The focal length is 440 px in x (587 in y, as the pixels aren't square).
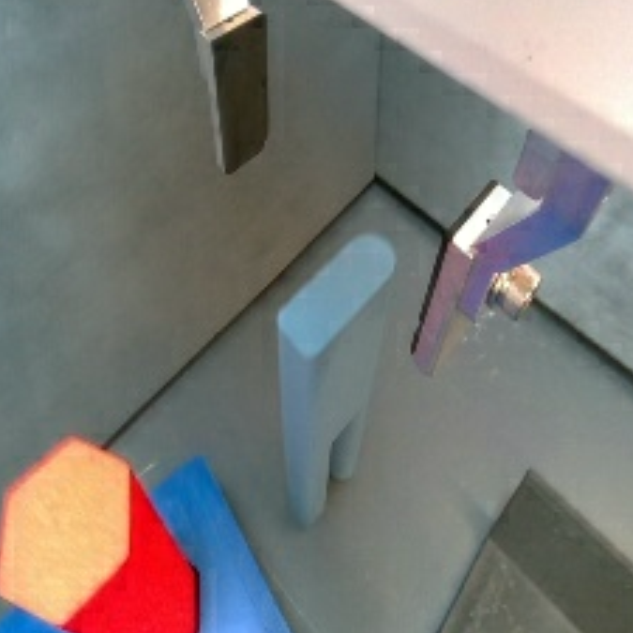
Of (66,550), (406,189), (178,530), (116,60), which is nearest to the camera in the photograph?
(66,550)

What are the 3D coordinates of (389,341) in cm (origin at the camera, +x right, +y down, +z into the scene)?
(5.6, 1.5, 34.1)

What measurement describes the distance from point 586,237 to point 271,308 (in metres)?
0.242

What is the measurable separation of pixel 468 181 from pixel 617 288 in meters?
0.125

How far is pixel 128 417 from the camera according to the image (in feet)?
0.963

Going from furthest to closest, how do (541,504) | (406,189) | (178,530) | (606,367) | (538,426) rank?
(406,189) > (606,367) > (538,426) > (541,504) > (178,530)

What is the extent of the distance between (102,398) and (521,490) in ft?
0.868

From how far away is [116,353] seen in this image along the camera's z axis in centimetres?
28.9

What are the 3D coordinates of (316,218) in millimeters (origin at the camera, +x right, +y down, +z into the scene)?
(0, -63, 377)

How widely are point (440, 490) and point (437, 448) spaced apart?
2.2 centimetres

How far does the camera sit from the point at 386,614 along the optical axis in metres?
0.254

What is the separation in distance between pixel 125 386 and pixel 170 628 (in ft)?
0.486

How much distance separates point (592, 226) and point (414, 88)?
168mm

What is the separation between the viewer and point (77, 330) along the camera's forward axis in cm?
27.5

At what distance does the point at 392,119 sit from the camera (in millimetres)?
406

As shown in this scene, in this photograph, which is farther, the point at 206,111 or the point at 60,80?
the point at 206,111

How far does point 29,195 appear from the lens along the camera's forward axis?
0.259 m

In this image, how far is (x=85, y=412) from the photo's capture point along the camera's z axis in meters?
0.279

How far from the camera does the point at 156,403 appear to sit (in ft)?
1.014

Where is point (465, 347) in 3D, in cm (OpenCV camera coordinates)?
(11.3, 1.8, 34.0)

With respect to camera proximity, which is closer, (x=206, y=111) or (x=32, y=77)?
(x=32, y=77)

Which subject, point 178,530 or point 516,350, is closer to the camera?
point 178,530

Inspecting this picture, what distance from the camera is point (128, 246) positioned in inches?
11.47
